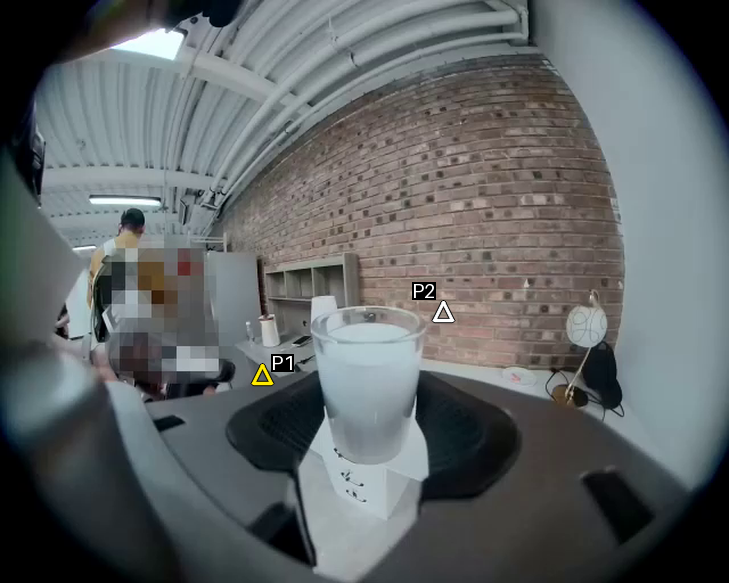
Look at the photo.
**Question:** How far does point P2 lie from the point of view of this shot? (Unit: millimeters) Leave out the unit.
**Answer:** 792

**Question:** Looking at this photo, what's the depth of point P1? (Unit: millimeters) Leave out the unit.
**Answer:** 1070

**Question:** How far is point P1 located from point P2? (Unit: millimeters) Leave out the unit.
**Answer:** 1278

